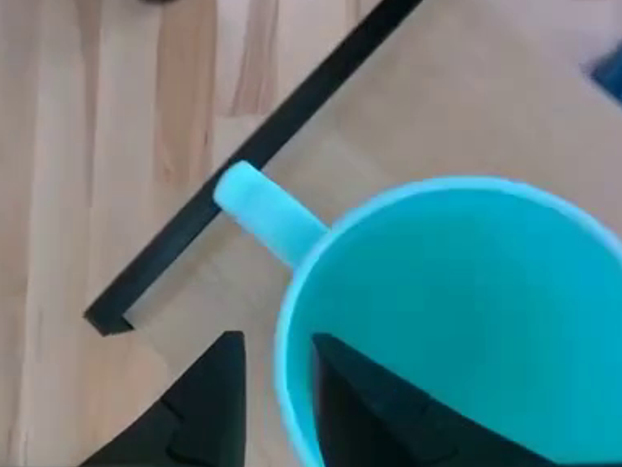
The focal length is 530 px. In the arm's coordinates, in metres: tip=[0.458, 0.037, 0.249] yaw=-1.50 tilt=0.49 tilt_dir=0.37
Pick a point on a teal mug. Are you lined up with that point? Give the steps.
Teal mug: pixel (524, 287)
Spot straight below the gripper: (293, 351)
Error right in the picture ≈ 0.062 m
Error up in the picture ≈ 0.017 m
Picture right, in the arm's axes = (cos(yaw), sin(yaw)) = (cos(-1.50), sin(-1.50)) = (0.071, -0.997)
Picture up, in the arm's axes = (-sin(yaw), cos(yaw)) = (0.997, 0.071)
Move = error right · picture right + error up · picture up = 0.062 · (0.071, -0.997) + 0.017 · (0.997, 0.071) = (0.021, -0.061) m
Goal = tip + move = (0.458, 0.037) + (0.021, -0.061) = (0.479, -0.024) m
Distance to move = √(0.021² + (-0.061)²) = 0.065 m
Lined up (within 0.02 m)? 0.065 ≥ 0.02, so no
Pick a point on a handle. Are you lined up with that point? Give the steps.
Handle: pixel (261, 206)
Spot straight below the gripper: (293, 351)
Error right in the picture ≈ -0.008 m
Error up in the picture ≈ 0.037 m
Picture right, in the arm's axes = (cos(yaw), sin(yaw)) = (cos(-1.50), sin(-1.50)) = (0.071, -0.997)
Picture up, in the arm's axes = (-sin(yaw), cos(yaw)) = (0.997, 0.071)
Move = error right · picture right + error up · picture up = -0.008 · (0.071, -0.997) + 0.037 · (0.997, 0.071) = (0.036, 0.011) m
Goal = tip + move = (0.458, 0.037) + (0.036, 0.011) = (0.494, 0.048) m
Distance to move = √(0.036² + 0.011²) = 0.038 m
Lined up (within 0.02 m)? 0.038 ≥ 0.02, so no
